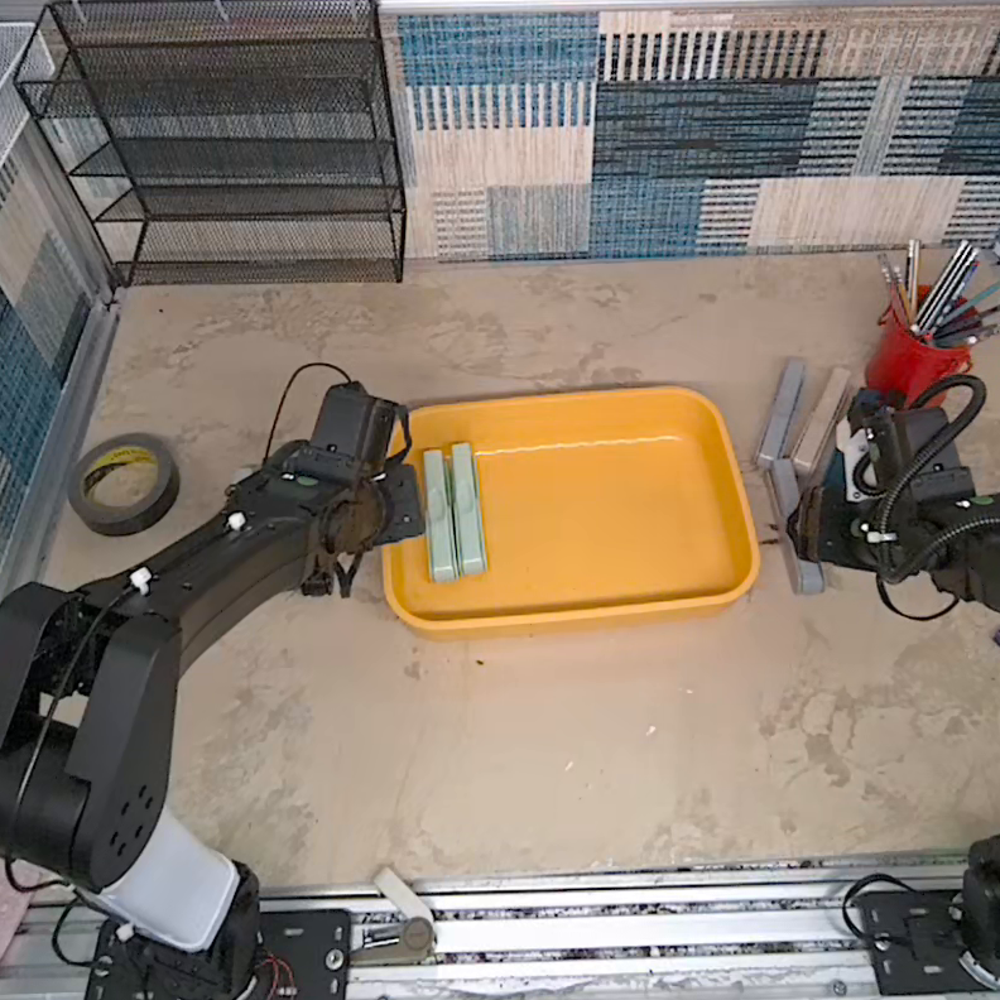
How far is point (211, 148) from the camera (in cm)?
112.3
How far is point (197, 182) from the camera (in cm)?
116.4
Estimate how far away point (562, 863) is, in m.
0.798
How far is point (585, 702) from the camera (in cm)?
87.7
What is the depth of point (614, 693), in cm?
88.8
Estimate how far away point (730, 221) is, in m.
1.230
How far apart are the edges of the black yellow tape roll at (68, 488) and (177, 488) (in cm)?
11.5
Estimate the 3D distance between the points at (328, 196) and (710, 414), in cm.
54.2
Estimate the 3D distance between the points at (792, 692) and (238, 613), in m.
0.544
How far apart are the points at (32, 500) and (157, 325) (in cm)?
25.1
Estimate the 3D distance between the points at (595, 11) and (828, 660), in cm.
69.1
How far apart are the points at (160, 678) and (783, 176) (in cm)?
94.7
